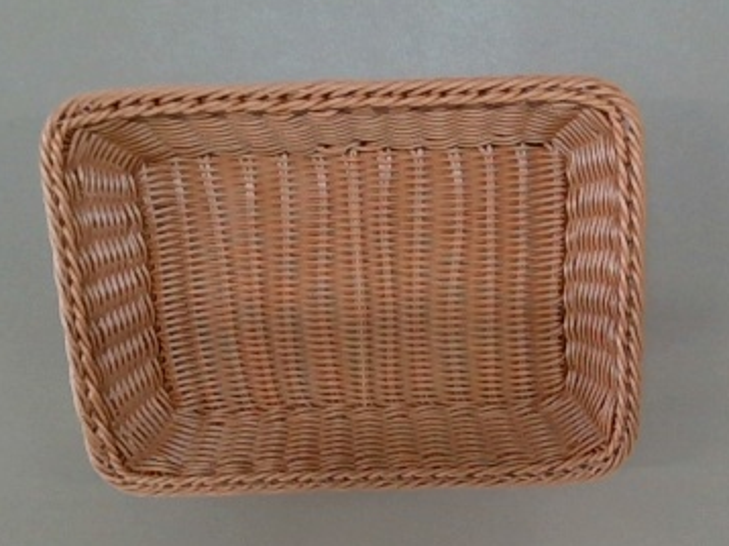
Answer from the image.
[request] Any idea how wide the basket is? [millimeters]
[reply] about 239 mm
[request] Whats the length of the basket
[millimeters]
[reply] about 336 mm
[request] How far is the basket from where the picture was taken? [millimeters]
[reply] about 517 mm
